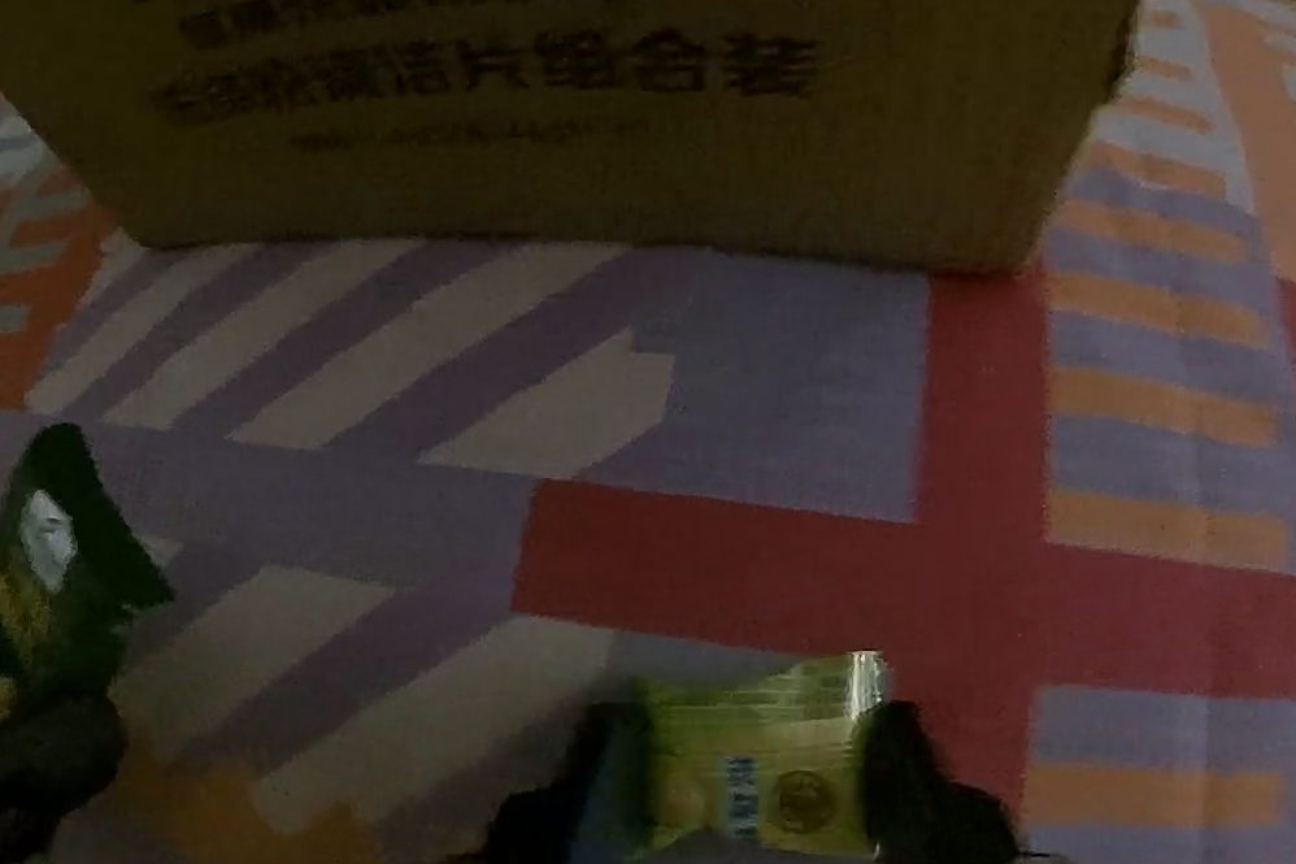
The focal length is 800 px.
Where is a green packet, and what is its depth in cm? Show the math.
Location: (755, 762)
Edges: (649, 753), (860, 753)
Size in the image = 860 - 649 = 211 px
Actual size ~ 3.2 cm
Depth = focal length * actual size / size in the image = 800 * 3.2 / 211 = 12.1 cm
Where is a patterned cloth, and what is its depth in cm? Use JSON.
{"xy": [1268, 538], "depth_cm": 13.6}
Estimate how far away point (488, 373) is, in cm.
15.3
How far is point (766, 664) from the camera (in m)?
0.132
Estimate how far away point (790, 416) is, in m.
0.147
